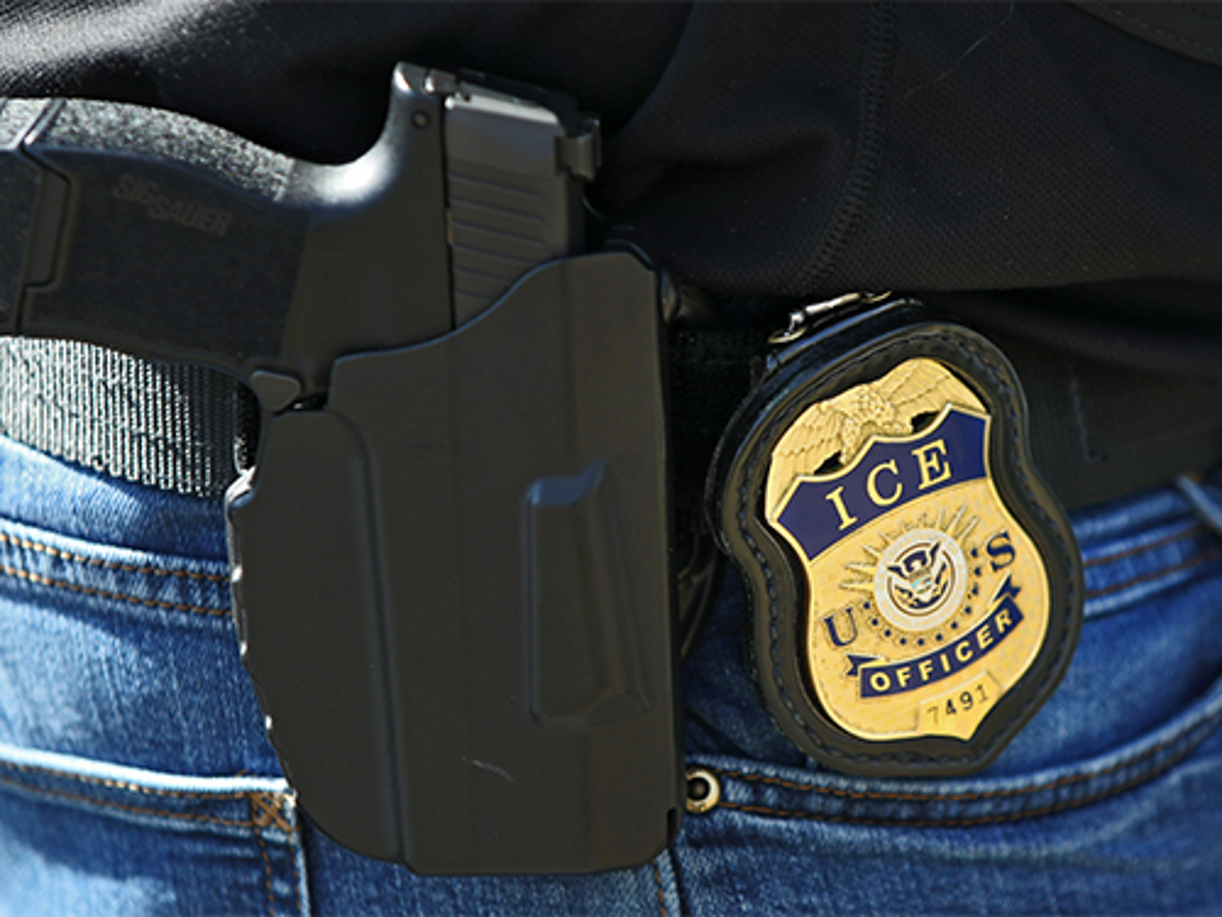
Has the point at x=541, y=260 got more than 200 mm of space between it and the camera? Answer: Yes.
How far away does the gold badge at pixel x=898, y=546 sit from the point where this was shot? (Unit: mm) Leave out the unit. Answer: 344
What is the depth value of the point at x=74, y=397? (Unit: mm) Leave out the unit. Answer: 354
